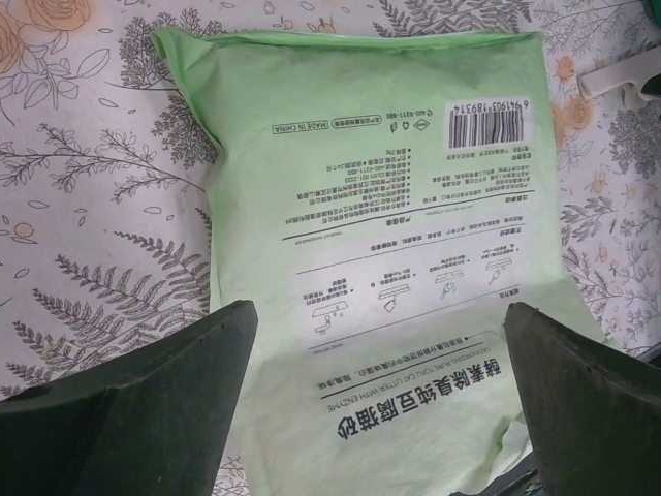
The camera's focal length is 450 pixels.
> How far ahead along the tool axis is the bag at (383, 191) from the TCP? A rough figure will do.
5 in forward.
